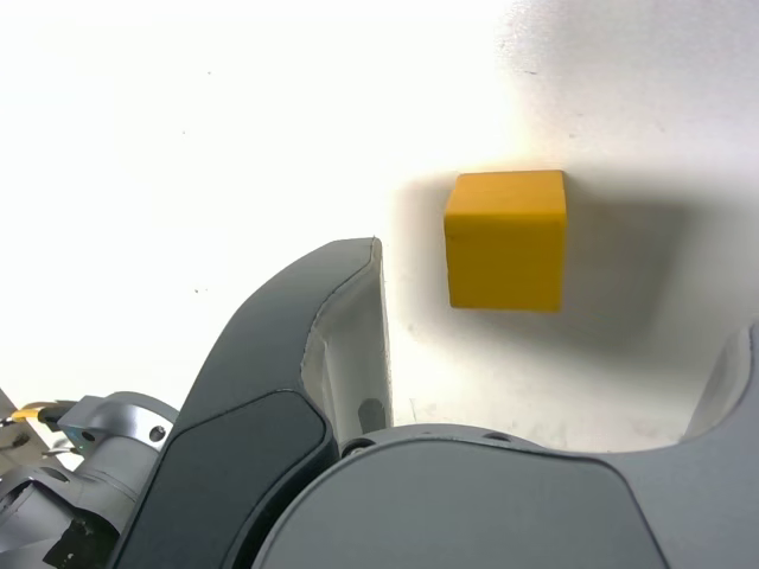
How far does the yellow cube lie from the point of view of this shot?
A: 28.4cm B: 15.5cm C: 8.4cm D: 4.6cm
B
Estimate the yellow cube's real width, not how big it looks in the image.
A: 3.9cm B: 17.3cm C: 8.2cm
A
